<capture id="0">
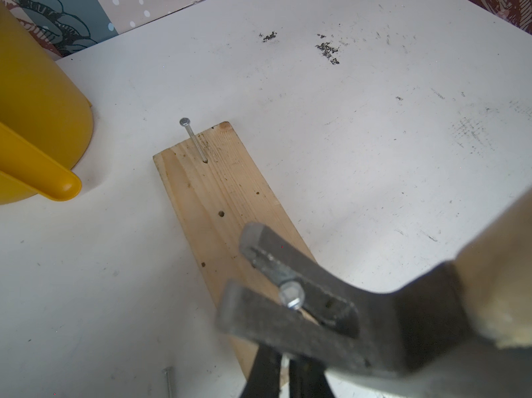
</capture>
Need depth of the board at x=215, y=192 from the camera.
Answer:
Approx. 19.9 cm
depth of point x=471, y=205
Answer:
Approx. 21.9 cm
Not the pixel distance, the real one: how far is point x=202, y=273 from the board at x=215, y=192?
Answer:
Approx. 6.3 cm
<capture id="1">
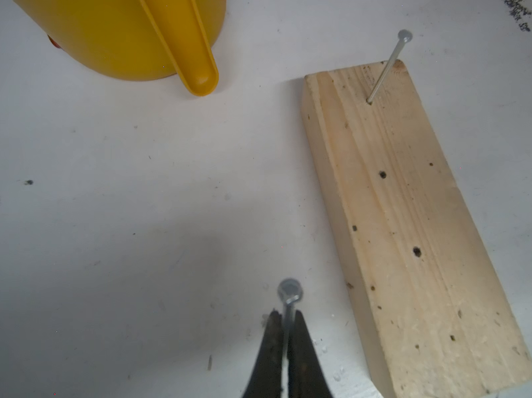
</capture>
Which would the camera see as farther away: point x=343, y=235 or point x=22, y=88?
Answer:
Point x=22, y=88
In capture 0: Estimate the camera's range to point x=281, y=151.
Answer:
Approx. 25.9 cm
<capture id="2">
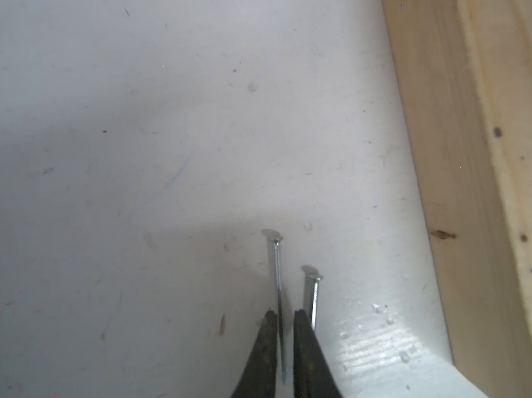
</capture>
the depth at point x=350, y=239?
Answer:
Approx. 10.5 cm
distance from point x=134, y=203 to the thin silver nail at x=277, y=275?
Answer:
Approx. 7.4 cm
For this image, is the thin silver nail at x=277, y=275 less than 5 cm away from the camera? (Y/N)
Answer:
N
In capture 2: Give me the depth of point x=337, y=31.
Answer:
Approx. 11.4 cm
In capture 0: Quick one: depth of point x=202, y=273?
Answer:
Approx. 17.3 cm
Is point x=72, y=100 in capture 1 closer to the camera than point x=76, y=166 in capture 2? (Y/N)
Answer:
N
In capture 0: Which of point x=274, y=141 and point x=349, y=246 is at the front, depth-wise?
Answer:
Point x=349, y=246
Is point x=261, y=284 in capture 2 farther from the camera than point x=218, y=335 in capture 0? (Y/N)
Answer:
N
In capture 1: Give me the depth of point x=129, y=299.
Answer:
Approx. 16.7 cm
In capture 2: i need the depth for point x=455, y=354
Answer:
Approx. 9.6 cm
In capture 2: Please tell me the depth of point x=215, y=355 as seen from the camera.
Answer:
Approx. 10.3 cm
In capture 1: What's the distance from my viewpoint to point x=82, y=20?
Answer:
Approx. 15.5 cm
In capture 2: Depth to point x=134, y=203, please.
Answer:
Approx. 11.0 cm
